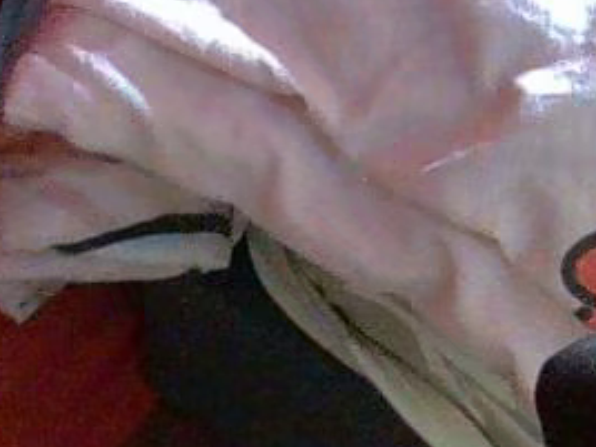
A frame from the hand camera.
Measured in 3D, the distance from the spot at x=194, y=274 to the spot at x=439, y=65 is 189 millimetres.
From where the picture was taken, the spot at x=439, y=65 is about 275 millimetres away.
Out of the spot at x=583, y=67 and the spot at x=194, y=210, closest to the camera is the spot at x=583, y=67.
From the viewpoint of this photo, the spot at x=23, y=443 is 504 millimetres away.
